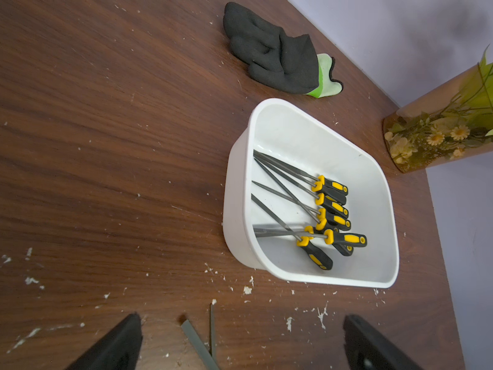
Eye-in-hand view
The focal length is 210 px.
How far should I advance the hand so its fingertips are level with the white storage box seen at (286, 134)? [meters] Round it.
0.19
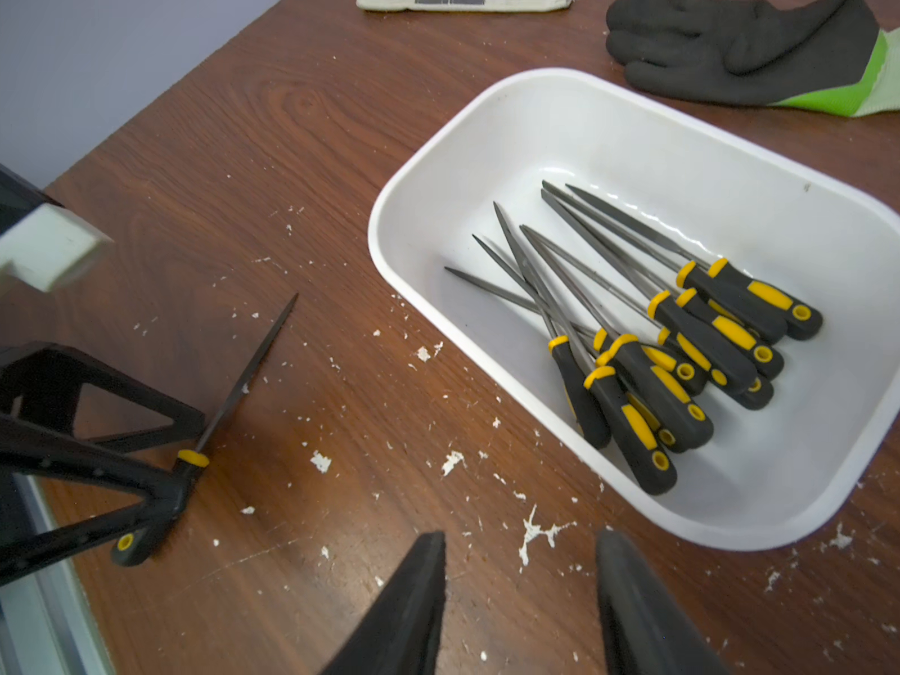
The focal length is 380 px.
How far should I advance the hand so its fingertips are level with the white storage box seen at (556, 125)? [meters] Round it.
0.22
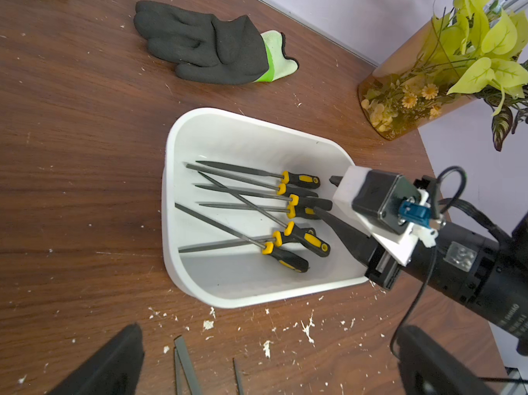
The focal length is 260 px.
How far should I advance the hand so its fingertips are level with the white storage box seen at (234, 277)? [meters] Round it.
0.13
